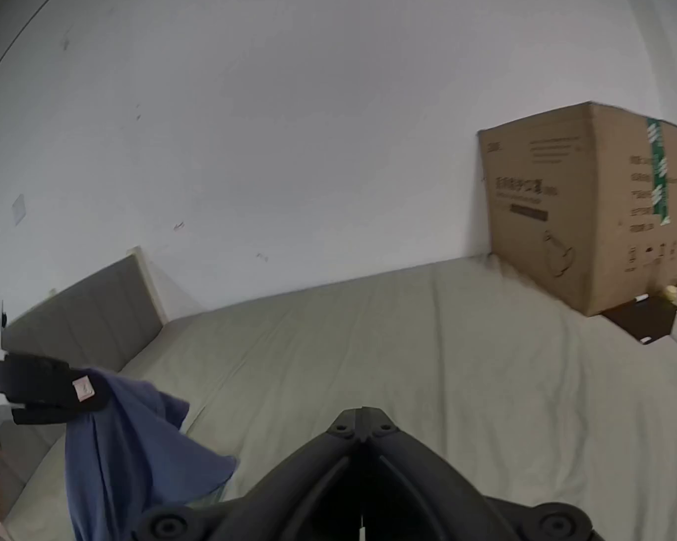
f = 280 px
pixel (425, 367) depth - 50.9 cm
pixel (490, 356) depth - 47.9 cm
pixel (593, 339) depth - 41.2 cm
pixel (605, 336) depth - 40.7 cm
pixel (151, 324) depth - 106.6 cm
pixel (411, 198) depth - 102.4 cm
